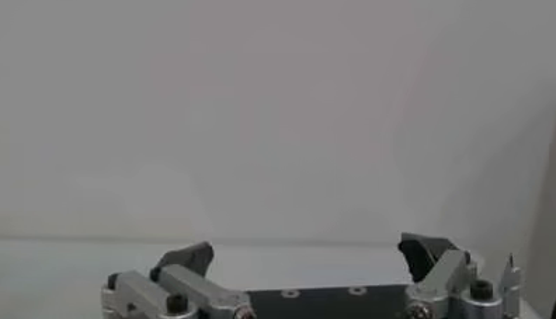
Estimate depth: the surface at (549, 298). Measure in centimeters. 62.9 centimeters
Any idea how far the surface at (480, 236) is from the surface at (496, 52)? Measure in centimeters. 24.7 centimeters
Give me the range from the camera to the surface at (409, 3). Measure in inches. 22.0 inches
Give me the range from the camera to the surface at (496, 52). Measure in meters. 0.570 meters
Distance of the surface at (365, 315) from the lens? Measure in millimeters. 151 millimeters
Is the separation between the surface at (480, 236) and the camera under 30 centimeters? no
